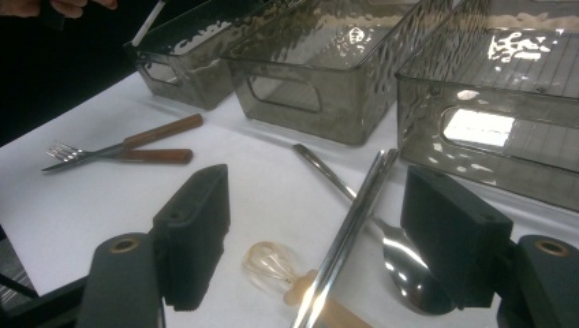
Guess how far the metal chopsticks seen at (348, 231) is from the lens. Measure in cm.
Roughly 18.9 centimetres

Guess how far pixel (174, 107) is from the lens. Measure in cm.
Roughly 40.7 centimetres

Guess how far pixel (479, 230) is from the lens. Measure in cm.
Roughly 6.7 centimetres

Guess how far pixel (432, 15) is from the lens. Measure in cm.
Roughly 31.4 centimetres

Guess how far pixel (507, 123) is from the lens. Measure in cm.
Roughly 21.5 centimetres

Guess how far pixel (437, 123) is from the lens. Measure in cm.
Roughly 19.8 centimetres

